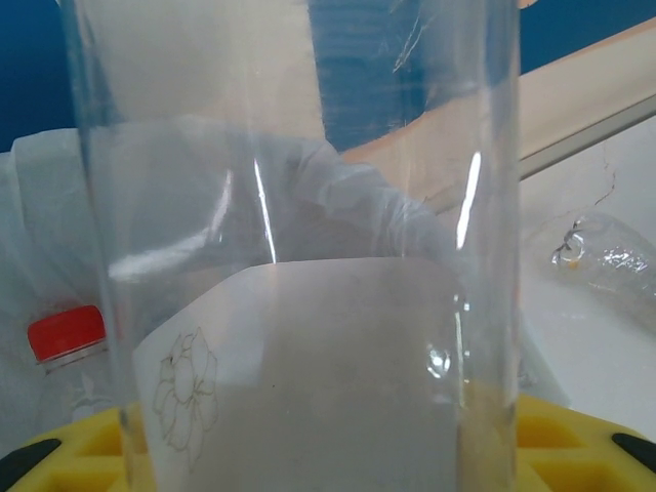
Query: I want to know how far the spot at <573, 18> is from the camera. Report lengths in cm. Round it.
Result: about 36 cm
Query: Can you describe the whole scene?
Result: A yellow gripper is around a clear container that fills the middle of the view. Behind it are a white dish with a flower outline, a pale plastic bag, and some clear plastic items. The background has blue and cream areas and a white surface.
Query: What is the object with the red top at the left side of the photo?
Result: It is a clear plastic bottle with a red cap.
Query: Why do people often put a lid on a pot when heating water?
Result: The lid keeps heat in, so the water boils faster.
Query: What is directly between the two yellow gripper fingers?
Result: A clear, see-through cylinder that looks like a plastic cup or container is between them.
